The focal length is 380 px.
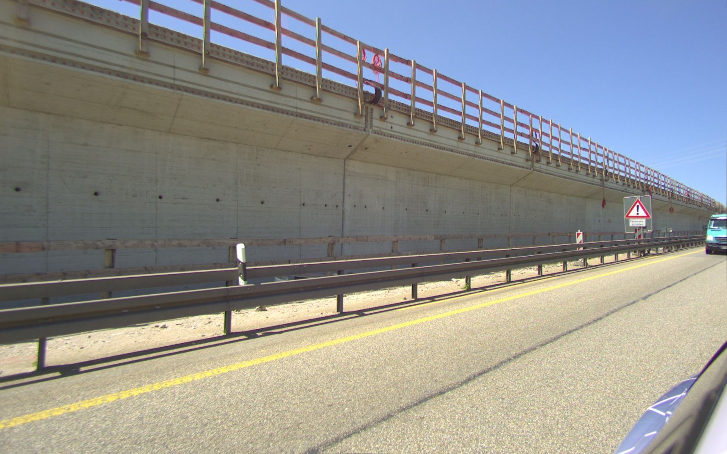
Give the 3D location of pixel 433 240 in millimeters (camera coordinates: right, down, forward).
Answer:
(2746, 621, 13817)

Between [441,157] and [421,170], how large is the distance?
0.84 meters

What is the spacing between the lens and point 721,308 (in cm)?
682

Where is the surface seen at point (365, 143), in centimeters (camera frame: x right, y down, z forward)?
(19, -220, 1082)

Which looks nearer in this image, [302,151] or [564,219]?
[302,151]

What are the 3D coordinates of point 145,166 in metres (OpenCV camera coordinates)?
(-4.40, -1.12, 7.78)

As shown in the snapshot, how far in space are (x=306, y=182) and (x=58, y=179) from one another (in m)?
5.30

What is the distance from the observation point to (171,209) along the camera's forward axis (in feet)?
26.5

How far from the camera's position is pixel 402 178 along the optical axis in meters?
12.8

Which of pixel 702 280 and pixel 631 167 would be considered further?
pixel 631 167

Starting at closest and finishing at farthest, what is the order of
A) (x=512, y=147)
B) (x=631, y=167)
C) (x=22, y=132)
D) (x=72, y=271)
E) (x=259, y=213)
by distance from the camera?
(x=72, y=271), (x=22, y=132), (x=259, y=213), (x=512, y=147), (x=631, y=167)

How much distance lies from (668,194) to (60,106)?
4445 centimetres

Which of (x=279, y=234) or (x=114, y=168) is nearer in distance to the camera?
(x=114, y=168)

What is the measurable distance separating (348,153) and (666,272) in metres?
10.6

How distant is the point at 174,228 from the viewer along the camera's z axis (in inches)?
319

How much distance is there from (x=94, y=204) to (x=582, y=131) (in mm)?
22400

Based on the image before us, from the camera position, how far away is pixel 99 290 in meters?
4.21

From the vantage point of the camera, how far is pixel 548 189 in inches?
801

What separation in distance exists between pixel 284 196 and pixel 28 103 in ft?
17.1

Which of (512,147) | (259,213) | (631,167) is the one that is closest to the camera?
(259,213)

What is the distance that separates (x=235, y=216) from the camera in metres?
9.00

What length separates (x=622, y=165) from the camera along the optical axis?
25.2 meters

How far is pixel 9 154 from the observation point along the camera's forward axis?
6422 millimetres
